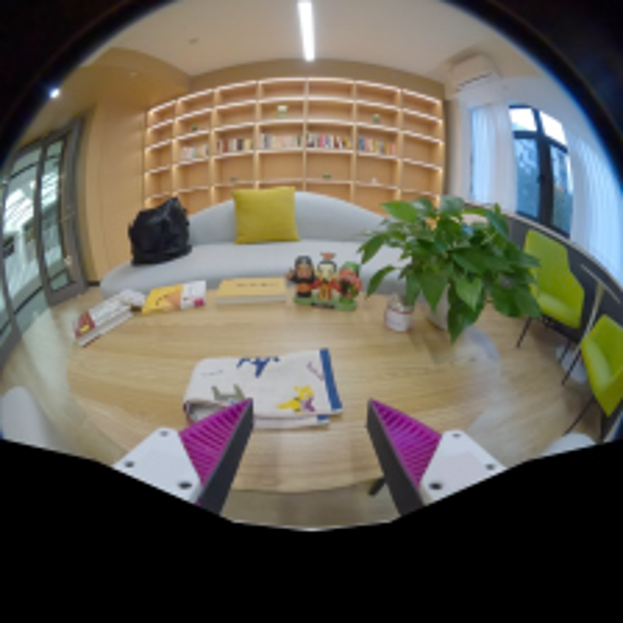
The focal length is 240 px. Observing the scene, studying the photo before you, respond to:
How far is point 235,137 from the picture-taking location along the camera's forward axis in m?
2.315

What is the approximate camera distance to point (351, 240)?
5.269ft

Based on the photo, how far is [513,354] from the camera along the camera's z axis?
47.8 cm

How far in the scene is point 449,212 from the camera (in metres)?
0.448

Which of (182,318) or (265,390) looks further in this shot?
(182,318)

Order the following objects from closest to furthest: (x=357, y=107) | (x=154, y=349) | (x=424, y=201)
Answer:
(x=154, y=349) < (x=424, y=201) < (x=357, y=107)

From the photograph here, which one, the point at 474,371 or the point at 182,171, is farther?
the point at 182,171

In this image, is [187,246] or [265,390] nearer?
[265,390]

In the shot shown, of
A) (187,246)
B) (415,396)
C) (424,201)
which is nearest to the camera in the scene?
(415,396)

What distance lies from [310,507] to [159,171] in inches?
142.38

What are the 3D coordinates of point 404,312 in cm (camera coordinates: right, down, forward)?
(22.1, 0.5, 55.1)

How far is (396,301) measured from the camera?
578mm

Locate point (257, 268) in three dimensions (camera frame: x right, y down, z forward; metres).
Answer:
(-0.246, -0.191, 1.070)

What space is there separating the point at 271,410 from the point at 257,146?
9.565 ft

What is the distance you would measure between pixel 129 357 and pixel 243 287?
1.270 feet

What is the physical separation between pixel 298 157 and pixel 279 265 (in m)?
2.169

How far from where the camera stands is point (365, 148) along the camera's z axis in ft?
7.998

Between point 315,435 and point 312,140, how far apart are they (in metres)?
3.020

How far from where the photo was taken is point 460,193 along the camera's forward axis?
7.517 feet

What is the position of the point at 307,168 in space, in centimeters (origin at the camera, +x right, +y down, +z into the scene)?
(-5.5, -171.8, 257.9)

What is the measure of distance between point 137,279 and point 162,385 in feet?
2.812

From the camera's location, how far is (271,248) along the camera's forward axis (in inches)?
53.17

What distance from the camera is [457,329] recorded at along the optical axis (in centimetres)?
36.9
